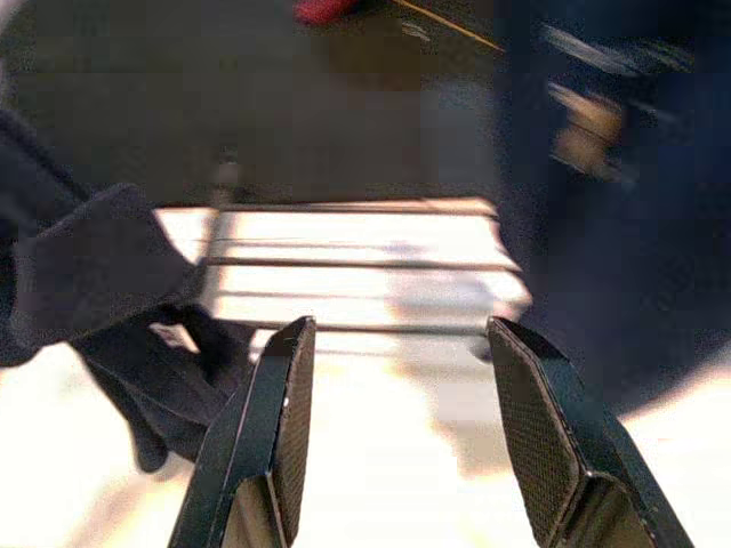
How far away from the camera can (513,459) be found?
9.6 centimetres

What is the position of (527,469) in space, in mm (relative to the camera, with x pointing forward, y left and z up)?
(87, -31, -38)

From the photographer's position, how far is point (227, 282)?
866 mm

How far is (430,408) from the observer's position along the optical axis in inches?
29.89

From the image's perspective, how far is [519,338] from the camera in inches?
3.80

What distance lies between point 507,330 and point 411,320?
726 millimetres

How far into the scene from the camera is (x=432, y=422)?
74.8 cm

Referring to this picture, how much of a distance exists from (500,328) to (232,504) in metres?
0.069

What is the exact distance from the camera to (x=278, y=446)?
0.070m

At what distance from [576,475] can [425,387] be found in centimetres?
73.1

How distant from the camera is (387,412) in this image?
0.760 m

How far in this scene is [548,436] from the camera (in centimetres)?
7.7

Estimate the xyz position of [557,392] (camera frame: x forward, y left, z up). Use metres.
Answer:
(0.079, -0.033, -0.021)

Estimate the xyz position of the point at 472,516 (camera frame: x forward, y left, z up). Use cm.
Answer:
(68.4, -16.1, -36.9)

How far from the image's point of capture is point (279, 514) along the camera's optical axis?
0.071 meters
